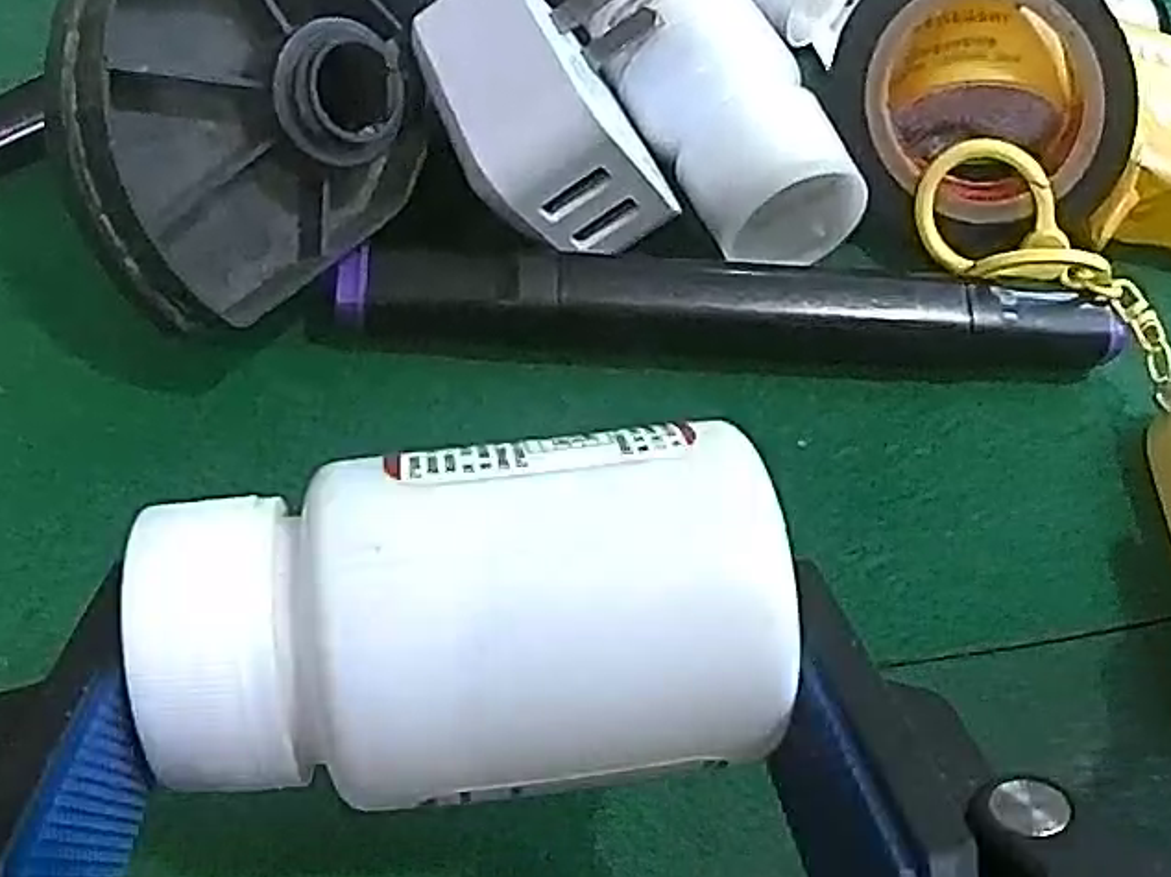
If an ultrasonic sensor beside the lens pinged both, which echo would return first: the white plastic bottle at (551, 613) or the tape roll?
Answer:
the white plastic bottle
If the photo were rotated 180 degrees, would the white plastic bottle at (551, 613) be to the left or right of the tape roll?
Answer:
right
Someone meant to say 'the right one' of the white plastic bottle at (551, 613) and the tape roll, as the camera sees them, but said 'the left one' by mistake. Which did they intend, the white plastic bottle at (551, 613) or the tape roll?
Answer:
the tape roll
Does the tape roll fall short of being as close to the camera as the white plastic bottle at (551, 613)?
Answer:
yes
